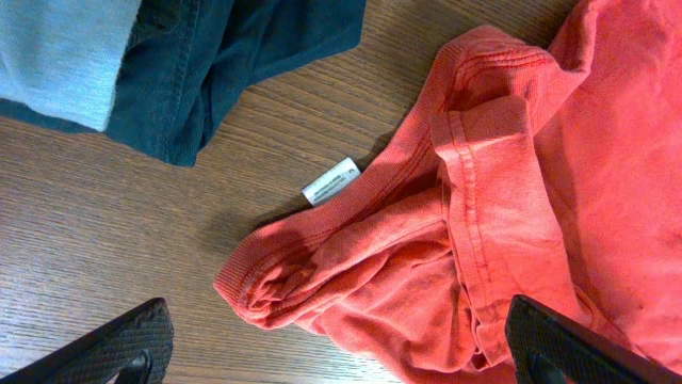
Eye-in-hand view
**Question:** Which vertical edge of the frame is not the closest one to the dark blue garment at pixel (209, 46), left or right?
**Answer:** Right.

**Question:** If one arm comes in from the left edge of the photo and another from the right, which arm is farther from the dark blue garment at pixel (209, 46), right or left?
**Answer:** Right.

